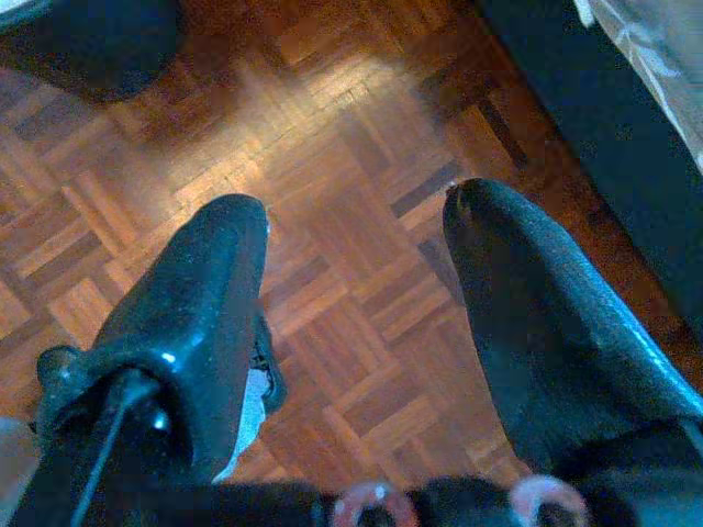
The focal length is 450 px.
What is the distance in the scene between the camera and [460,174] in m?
0.70

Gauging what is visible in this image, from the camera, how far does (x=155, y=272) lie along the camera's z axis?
0.212 ft

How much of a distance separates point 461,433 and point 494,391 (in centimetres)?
71.8

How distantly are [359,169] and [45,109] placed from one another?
47.8 cm

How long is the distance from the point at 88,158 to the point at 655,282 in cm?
93.2

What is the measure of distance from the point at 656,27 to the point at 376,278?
45.7cm

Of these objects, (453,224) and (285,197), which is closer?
(453,224)

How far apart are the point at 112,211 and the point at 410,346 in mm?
510

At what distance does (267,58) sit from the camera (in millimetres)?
670

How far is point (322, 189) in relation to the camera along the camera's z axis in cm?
68.8

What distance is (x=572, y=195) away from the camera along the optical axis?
2.337 feet

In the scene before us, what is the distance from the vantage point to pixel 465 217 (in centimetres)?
9.1

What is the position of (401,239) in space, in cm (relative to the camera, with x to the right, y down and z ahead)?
(8.9, -2.9, 70.1)

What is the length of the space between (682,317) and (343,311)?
0.57m

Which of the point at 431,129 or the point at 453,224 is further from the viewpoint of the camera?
the point at 431,129

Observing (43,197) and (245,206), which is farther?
(43,197)

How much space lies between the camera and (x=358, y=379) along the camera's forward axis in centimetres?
70.9

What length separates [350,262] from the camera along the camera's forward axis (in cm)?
69.9

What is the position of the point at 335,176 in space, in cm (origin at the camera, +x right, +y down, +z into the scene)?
(-1.6, -12.8, 68.8)

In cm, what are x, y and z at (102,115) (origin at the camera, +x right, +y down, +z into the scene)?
(-36.6, -21.5, 66.2)

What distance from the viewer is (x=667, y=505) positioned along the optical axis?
0.05 m
